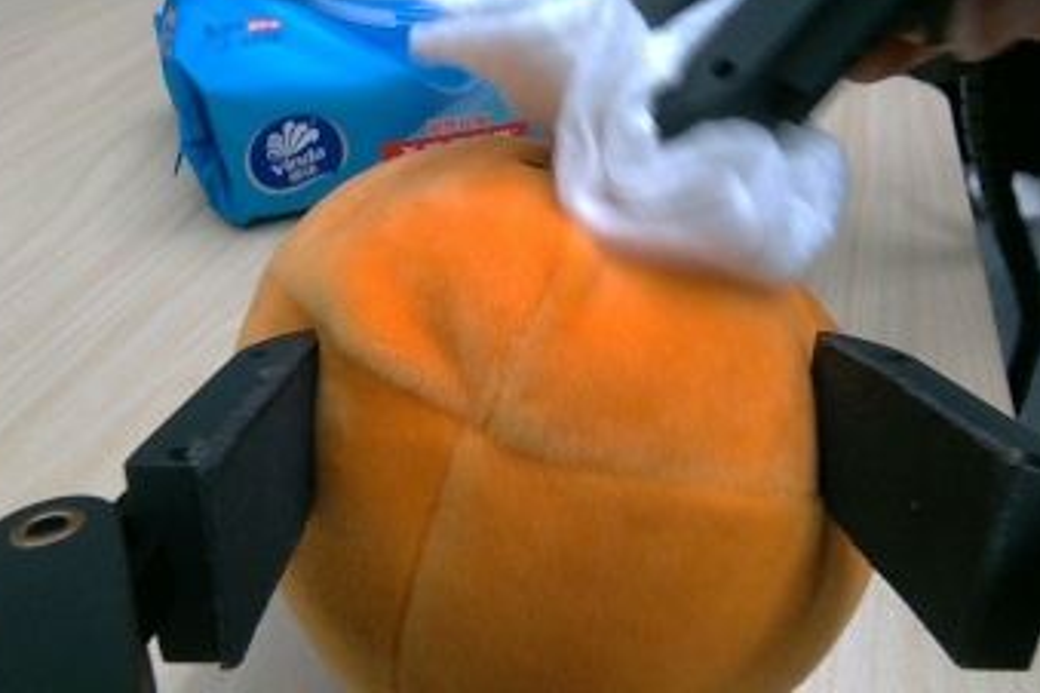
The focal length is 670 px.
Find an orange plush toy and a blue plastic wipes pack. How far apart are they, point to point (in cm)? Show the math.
Orange plush toy: at (572, 538), depth ≈ 7.3 cm
Blue plastic wipes pack: at (305, 93), depth ≈ 23.2 cm
Offset in the image plane ≈ 13.0 cm
Depth offset = 23.2 − 7.3 = 15.9 cm
Straight-line distance = √(offset in the image plane² + depth offset²) = √(13.0² + 15.9²) = 20.5 cm
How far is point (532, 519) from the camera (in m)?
0.074
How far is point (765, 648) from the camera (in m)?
0.081
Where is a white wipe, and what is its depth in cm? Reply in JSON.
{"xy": [719, 197], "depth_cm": 8.6}
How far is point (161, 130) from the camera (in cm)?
31.1
